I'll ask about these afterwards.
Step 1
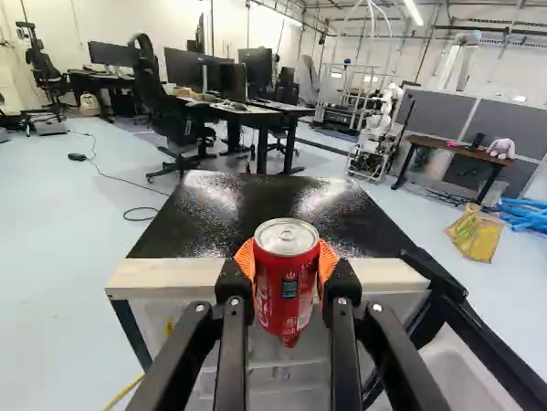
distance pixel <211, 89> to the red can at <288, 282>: 2.96 m
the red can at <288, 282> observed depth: 0.17 m
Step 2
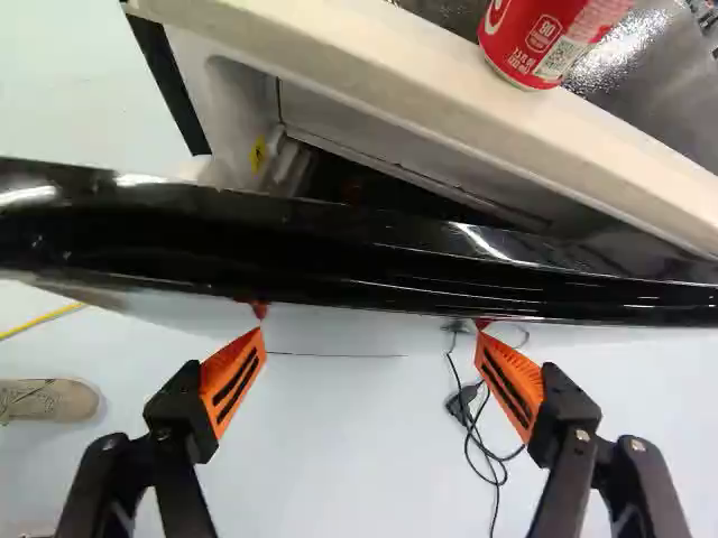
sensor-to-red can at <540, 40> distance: 0.13 m
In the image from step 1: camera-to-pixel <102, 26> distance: 4.45 m
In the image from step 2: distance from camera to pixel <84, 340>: 0.69 m
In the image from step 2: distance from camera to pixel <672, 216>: 0.17 m
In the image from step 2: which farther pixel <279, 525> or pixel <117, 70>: Pixel <117, 70>
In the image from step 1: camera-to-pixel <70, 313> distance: 1.01 m
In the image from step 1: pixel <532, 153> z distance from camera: 2.28 m
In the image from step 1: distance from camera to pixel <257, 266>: 0.17 m
